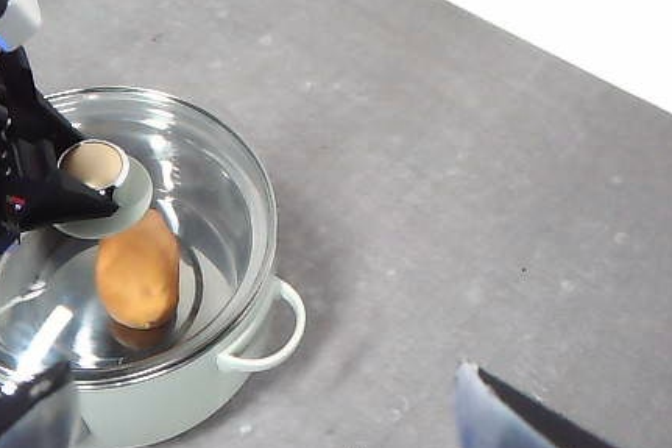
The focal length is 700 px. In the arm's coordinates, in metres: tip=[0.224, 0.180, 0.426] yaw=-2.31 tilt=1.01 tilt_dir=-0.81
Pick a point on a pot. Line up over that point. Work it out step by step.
Pot: pixel (161, 394)
Where the gripper would land: below the picture
Gap right in the picture ≈ -0.032 m
Gap up in the picture ≈ 0.130 m
Picture right, in the arm's axes = (cos(yaw), sin(yaw)) = (cos(-2.31), sin(-2.31)) = (-0.674, -0.739)
Picture up, in the arm's axes = (-sin(yaw), cos(yaw)) = (0.739, -0.674)
Move = gap right * picture right + gap up * picture up = -0.032 * (-0.674, -0.739) + 0.130 * (0.739, -0.674) = (0.118, -0.064) m
Target = tip + move = (0.224, 0.180) + (0.118, -0.064) = (0.342, 0.116) m
Distance to move = sqrt(0.118^2 + (-0.064)^2) = 0.134 m
Lined up before the move (within 0.02 m)? 0.134 >= 0.02, so no
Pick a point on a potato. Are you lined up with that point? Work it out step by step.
Potato: pixel (141, 273)
Where the gripper would land: below the picture
Gap right in the picture ≈ -0.054 m
Gap up in the picture ≈ 0.215 m
Picture right, in the arm's axes = (cos(yaw), sin(yaw)) = (cos(-2.31), sin(-2.31)) = (-0.674, -0.739)
Picture up, in the arm's axes = (-sin(yaw), cos(yaw)) = (0.739, -0.674)
Move = gap right * picture right + gap up * picture up = -0.054 * (-0.674, -0.739) + 0.215 * (0.739, -0.674) = (0.195, -0.105) m
Target = tip + move = (0.224, 0.180) + (0.195, -0.105) = (0.419, 0.075) m
Distance to move = sqrt(0.195^2 + (-0.105)^2) = 0.221 m
Lined up (within 0.02 m)? 0.221 >= 0.02, so no
